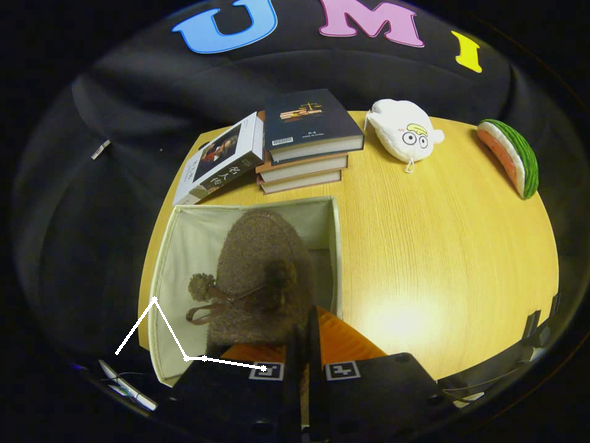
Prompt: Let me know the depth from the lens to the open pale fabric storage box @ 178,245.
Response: 9.4 in

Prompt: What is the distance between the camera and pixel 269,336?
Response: 3.8 in

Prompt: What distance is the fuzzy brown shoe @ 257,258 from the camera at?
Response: 5.7 in

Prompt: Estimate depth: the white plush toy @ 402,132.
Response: 13.2 in

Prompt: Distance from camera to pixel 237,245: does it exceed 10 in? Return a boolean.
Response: false

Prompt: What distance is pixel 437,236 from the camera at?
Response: 11.9 in

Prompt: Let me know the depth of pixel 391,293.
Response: 10.9 in

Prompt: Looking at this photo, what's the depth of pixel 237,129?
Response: 16.3 in

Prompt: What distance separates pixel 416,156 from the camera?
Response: 13.8 in

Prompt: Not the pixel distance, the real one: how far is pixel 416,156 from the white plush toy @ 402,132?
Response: 2.6 in

